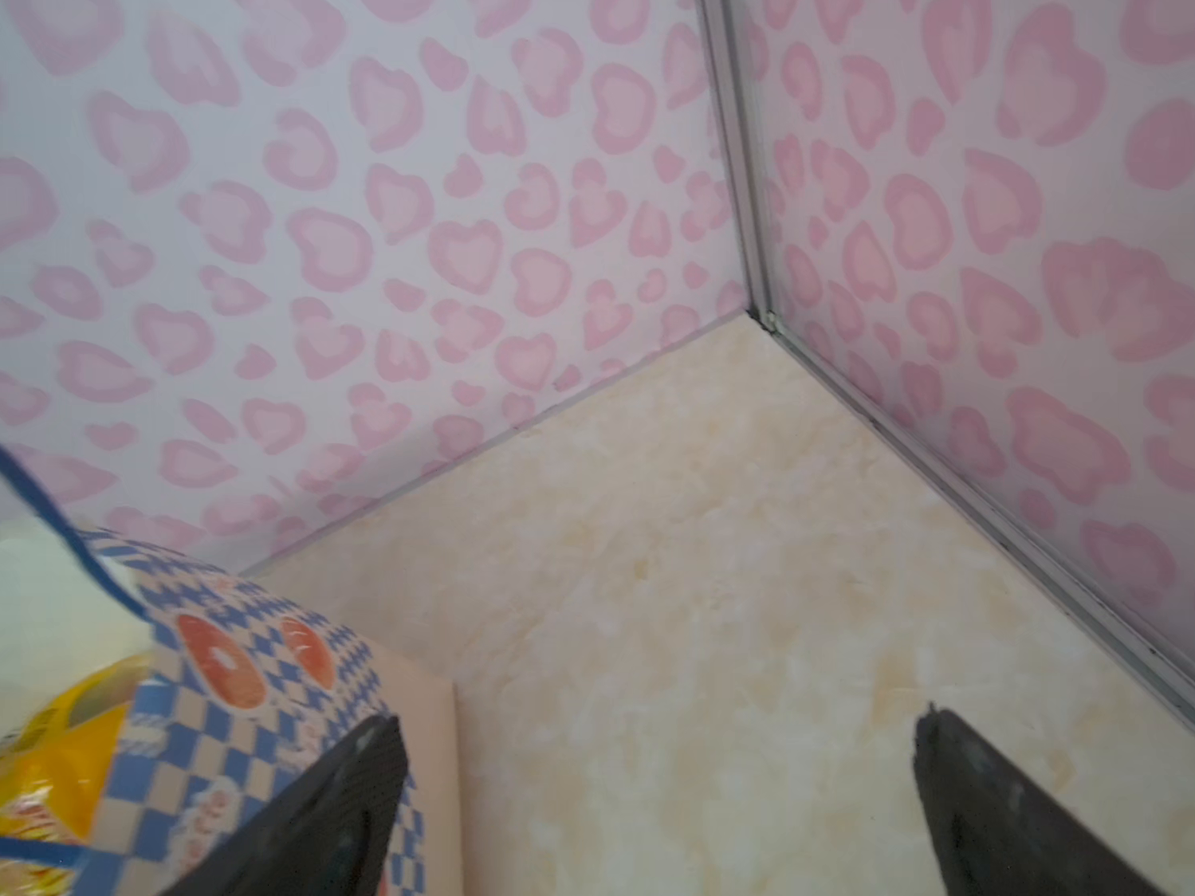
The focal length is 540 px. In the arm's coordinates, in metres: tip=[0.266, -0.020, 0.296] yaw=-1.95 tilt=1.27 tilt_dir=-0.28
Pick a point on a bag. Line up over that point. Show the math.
Bag: at (258, 704)
Where the gripper would land: below the picture
Offset right in the picture ≈ -0.197 m
Offset up in the picture ≈ 0.057 m
Picture right, in the arm's axes = (cos(yaw), sin(yaw)) = (cos(-1.95), sin(-1.95)) = (-0.370, -0.929)
Picture up, in the arm's axes = (-sin(yaw), cos(yaw)) = (0.929, -0.370)
Move = offset right × picture right + offset up × picture up = -0.197 × (-0.370, -0.929) + 0.057 × (0.929, -0.370) = (0.126, 0.162) m
New position = tip + move = (0.266, -0.020) + (0.126, 0.162) = (0.392, 0.142) m
Length of the move = √(0.126² + 0.162²) = 0.205 m
Lined up already (within 0.02 m)? 0.205 ≥ 0.02, so no
